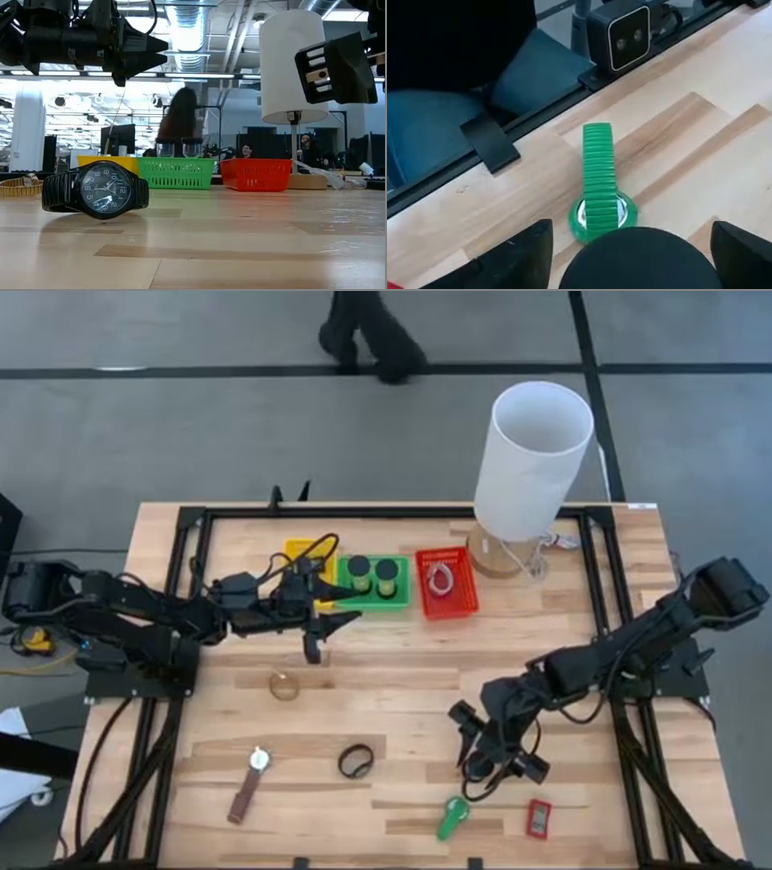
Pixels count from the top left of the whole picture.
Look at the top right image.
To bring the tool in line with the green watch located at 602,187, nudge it left.
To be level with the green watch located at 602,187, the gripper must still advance 75 millimeters.
